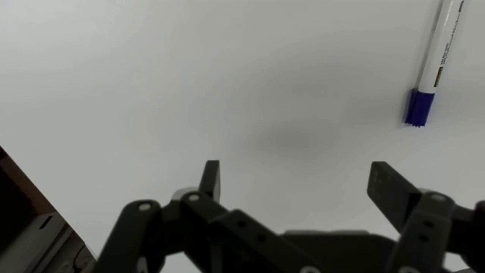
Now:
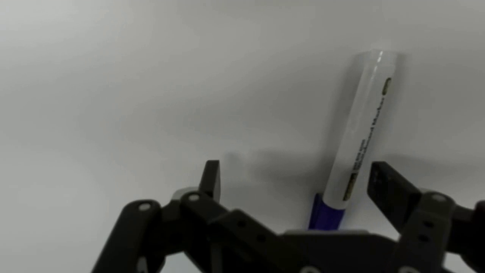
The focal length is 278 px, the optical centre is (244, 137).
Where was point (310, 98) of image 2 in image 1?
[408, 23]
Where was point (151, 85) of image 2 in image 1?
[302, 32]
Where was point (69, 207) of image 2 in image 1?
[237, 129]
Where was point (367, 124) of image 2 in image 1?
[449, 32]
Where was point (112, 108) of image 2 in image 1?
[275, 53]
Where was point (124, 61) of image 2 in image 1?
[285, 20]
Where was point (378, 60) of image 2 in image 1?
out of view
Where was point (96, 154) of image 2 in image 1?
[260, 86]
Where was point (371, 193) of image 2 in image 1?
on the gripper
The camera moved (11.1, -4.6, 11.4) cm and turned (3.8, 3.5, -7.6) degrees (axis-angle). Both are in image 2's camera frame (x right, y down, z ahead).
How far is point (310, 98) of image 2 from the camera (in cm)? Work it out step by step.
Match in image 1: (408, 23)
Lens distortion: small
With the camera's turn undone = (408, 23) rotated by (-3.8, -3.5, 7.6) degrees = (394, 68)
Shift in x = 394 − 310 = 84 px
Pixels from centre = 394 − 244 = 150 px
Depth = (focal length × move right − pixels from centre × move ahead) ÷ shift = (278 × 11.1 − 150 × 11.4) ÷ 84 = (3085.8 − 1710) ÷ 84 = 1375.8 ÷ 84 = 16.4 cm
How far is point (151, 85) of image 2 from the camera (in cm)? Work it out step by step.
Match in image 1: (302, 32)
Lens distortion: small
With the camera's turn undone = (302, 32) rotated by (-3.8, -3.5, 7.6) degrees = (295, 61)
Shift in x = 295 − 151 = 144 px
Pixels from centre = 295 − 244 = 51 px
Depth = (focal length × move right − pixels from centre × move ahead) ÷ shift = (278 × 11.1 − 51 × 11.4) ÷ 144 = (3085.8 − 581.4) ÷ 144 = 2504.4 ÷ 144 = 17.4 cm
